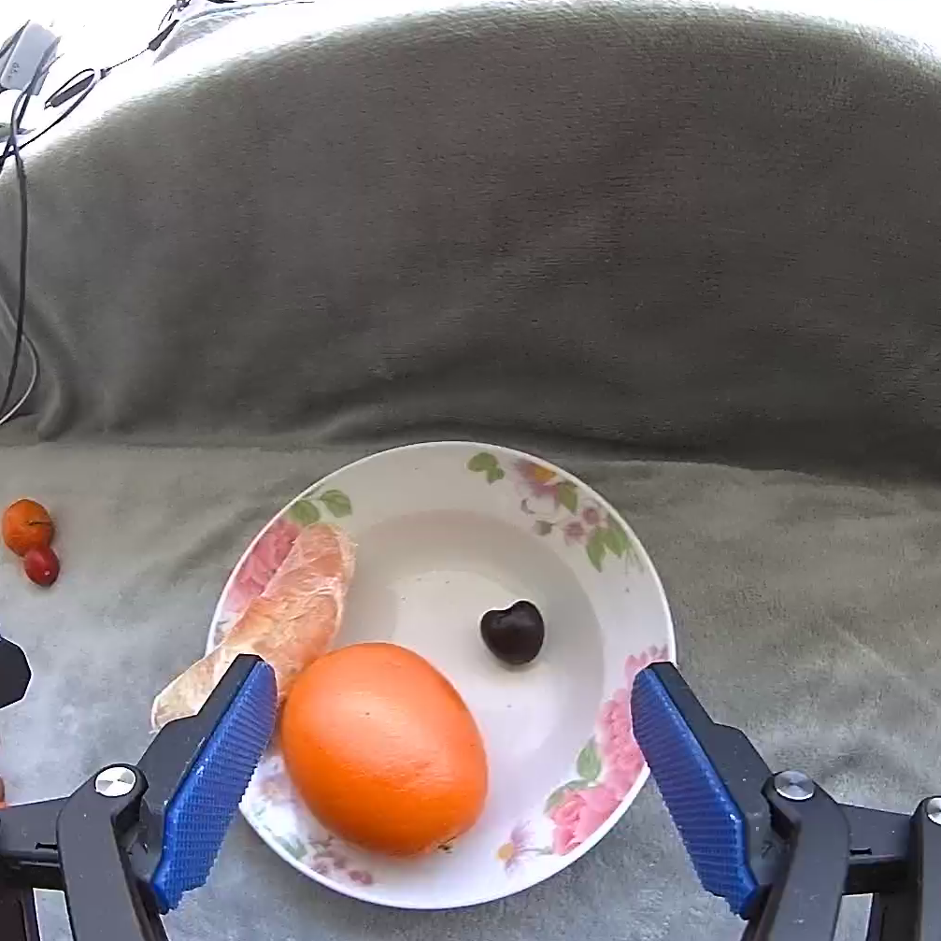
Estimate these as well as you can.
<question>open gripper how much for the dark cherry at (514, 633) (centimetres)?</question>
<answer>About 2.4 cm.</answer>
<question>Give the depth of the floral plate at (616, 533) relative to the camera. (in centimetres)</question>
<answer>About 20.3 cm.</answer>
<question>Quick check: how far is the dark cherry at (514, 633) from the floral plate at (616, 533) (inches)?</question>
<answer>About 2.1 in.</answer>
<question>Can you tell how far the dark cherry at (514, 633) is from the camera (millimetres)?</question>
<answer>About 208 mm.</answer>
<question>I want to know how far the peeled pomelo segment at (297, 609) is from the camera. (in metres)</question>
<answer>About 0.202 m.</answer>
